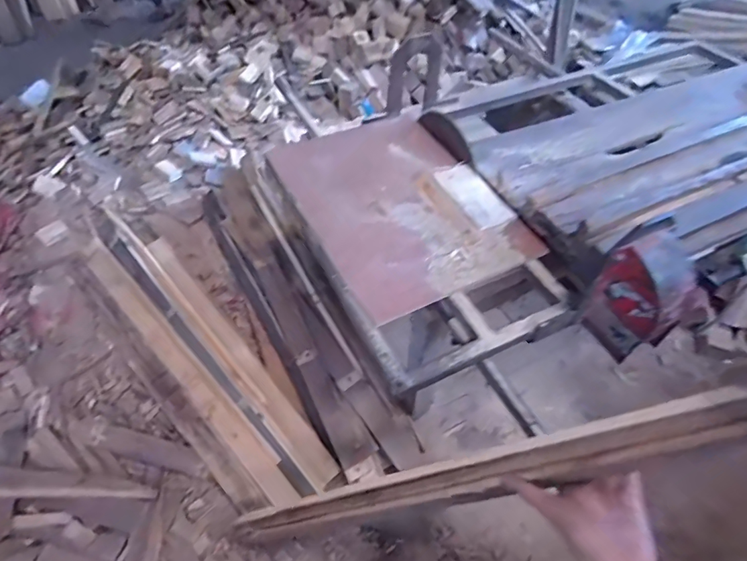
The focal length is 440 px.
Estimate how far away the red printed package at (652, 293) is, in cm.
71.7
